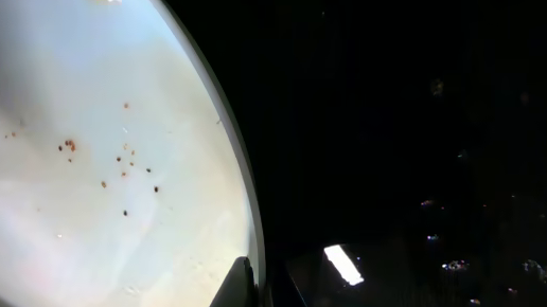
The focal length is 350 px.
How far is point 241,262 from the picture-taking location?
0.284 feet

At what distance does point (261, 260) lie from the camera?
0.294 feet

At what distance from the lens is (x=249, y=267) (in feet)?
0.278

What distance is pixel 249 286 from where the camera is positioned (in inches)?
2.96

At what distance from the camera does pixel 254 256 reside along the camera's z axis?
0.304ft

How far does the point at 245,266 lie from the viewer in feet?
0.275
